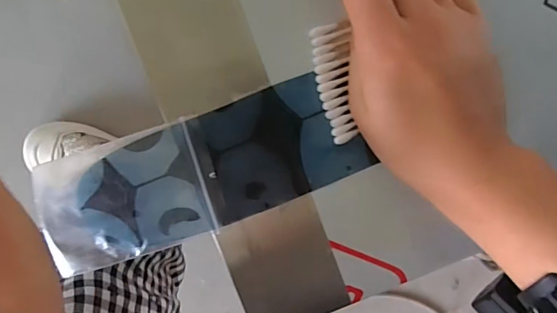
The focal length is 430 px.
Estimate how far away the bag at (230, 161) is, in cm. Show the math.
Endpoints: (47, 246), (362, 137)
Physical size ~ 18.0 cm
Size in the image = sqrt((362 - 47)**2 + (246 - 137)**2) = 333 px
Distance = focal length * physical size / size in the image = 430 * 18.0 / 333 = 23.2 cm
